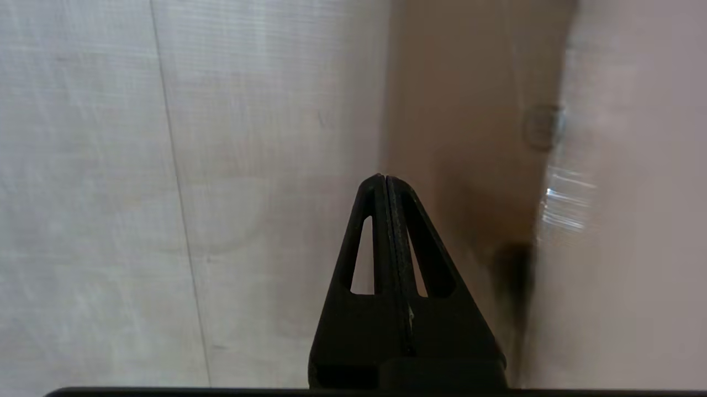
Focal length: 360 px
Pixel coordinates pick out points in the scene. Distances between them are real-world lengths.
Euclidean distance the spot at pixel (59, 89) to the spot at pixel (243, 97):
0.106 meters.
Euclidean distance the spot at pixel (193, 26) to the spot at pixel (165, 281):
0.180 meters.
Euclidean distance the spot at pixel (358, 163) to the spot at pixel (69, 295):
0.232 meters.
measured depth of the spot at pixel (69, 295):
0.261 meters.
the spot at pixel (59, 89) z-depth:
0.209 meters.
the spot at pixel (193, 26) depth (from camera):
0.198 meters.
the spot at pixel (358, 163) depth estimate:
0.237 meters.
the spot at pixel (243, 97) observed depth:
0.216 meters.
